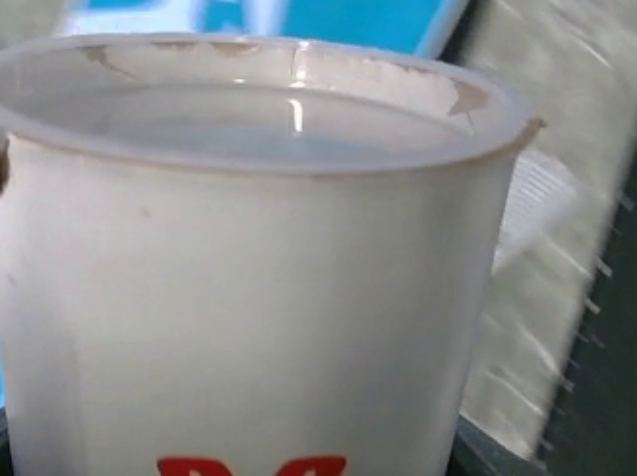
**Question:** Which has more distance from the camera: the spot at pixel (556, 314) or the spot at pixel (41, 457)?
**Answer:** the spot at pixel (556, 314)

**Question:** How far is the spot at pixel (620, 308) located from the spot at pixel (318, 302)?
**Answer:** 13.1 in

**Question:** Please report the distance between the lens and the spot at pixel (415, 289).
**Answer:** 3.3 in

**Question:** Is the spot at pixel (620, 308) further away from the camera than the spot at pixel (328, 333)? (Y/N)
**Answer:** Y

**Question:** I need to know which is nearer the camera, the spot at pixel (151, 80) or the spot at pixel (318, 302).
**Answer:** the spot at pixel (318, 302)

